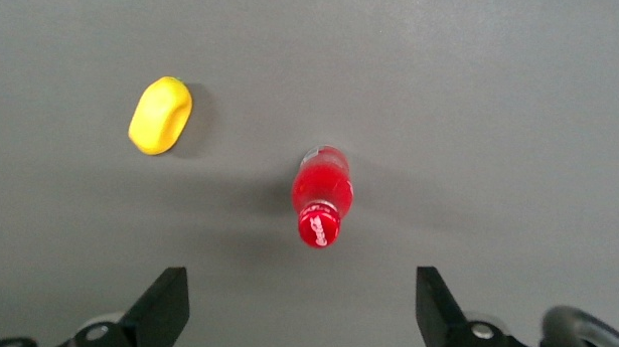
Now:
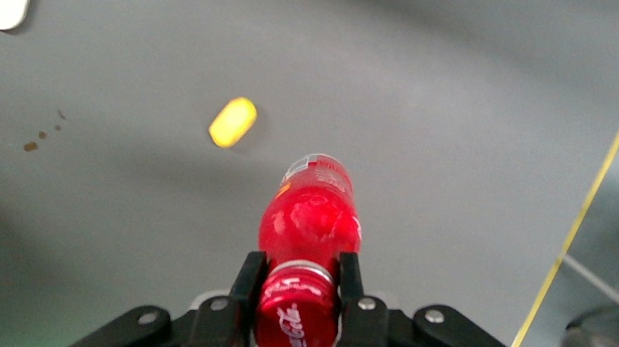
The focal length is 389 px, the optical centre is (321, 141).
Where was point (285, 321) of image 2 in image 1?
moved
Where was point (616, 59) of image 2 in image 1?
out of view
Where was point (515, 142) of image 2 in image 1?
[583, 13]
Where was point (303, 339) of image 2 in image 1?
moved
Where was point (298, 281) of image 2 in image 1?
moved
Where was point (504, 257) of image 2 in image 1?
[613, 194]
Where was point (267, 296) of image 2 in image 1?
moved
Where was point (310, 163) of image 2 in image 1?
moved
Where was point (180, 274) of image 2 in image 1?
hidden
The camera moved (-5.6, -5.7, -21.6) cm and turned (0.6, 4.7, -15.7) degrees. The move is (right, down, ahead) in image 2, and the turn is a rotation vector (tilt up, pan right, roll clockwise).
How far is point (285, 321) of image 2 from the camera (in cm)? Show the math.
In image 1: it moved, so can't triangulate
Depth ≈ 11.3 cm
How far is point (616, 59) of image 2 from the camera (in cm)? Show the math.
In image 1: out of view, so can't triangulate
Depth ≈ 63.4 cm
